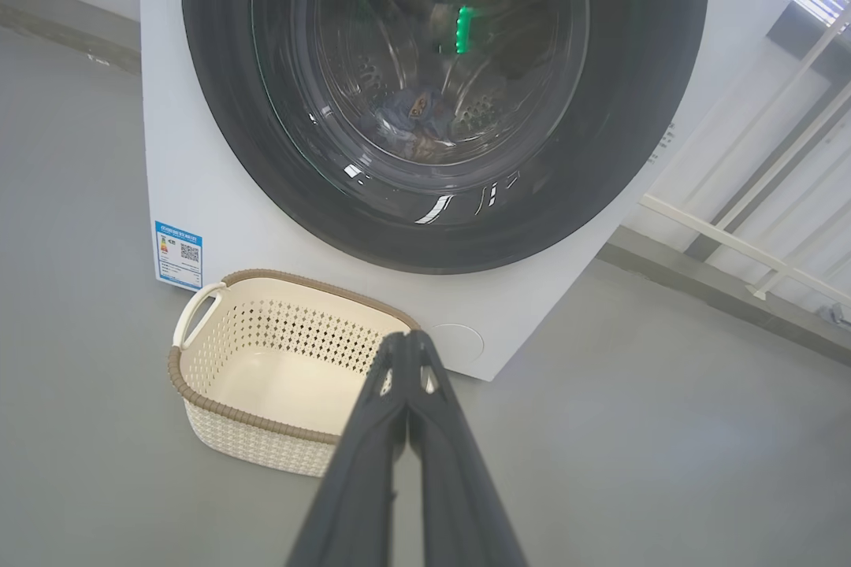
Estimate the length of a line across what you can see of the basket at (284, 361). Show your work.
Physical span ≈ 23.4 cm
Opposite edges: (250, 461), (313, 281)
Span in pixels = √((313 - 250)² + (461 - 281)²) = 191 px
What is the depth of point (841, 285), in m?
1.456
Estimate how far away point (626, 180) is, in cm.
39.2
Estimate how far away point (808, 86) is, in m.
1.097
